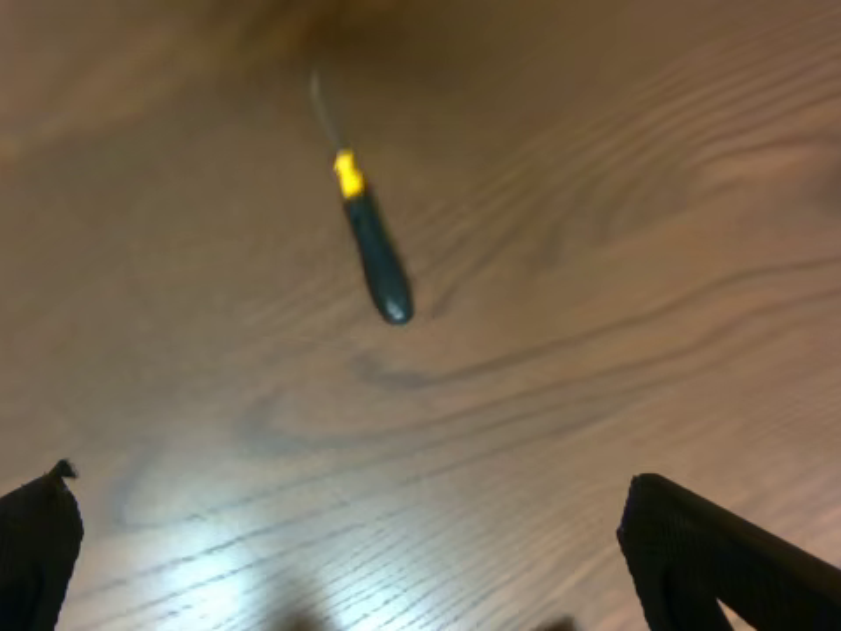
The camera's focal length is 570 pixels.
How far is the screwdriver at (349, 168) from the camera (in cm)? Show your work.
Actual span ≈ 15.3 cm
Opposite edges: (318, 73), (401, 322)
Span in pixels = sqrt((401 - 318)^2 + (322 - 73)^2) = 262 px
Depth = focal length * actual span / span in pixels = 570 * 15.3 / 262 = 33.3 cm
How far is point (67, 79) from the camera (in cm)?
32.3
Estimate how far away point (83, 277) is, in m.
0.324
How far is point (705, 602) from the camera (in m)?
0.076
